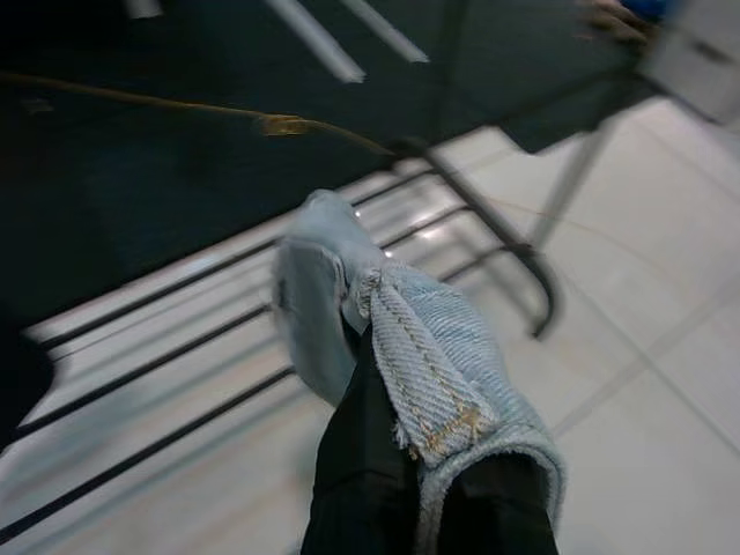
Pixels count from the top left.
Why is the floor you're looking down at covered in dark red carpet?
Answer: The floor isn't carpeted in dark red; it is pale, shiny tile.
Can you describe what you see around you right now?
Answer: My dark gripper is at a piece of pale blue denim with visible stitching and a frayed edge. Beyond it are a rack of dark metal bars, a dark surface with a yellowish cord across it, and a pale tiled floor. Part of a hand shows at the top right, and the view is somewhat blurry.
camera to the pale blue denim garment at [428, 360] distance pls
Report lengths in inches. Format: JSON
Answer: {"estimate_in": 2.7}
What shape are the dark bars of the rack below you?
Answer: They are long, thin and straight, running roughly parallel to one another.
